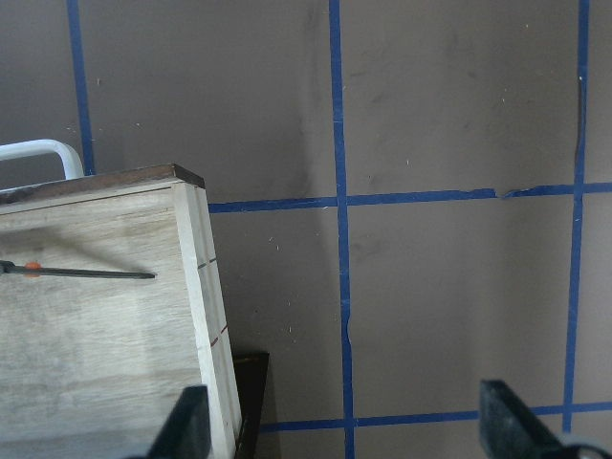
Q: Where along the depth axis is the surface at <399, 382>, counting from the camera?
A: 47.3 centimetres
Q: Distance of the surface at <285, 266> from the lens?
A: 45.1 centimetres
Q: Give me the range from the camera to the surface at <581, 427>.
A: 48.7 centimetres
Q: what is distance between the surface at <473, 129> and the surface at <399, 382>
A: 27.1 centimetres
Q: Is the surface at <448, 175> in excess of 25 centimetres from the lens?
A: yep
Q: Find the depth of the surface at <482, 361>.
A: 47.2 centimetres
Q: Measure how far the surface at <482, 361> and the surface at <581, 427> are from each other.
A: 14.2 centimetres
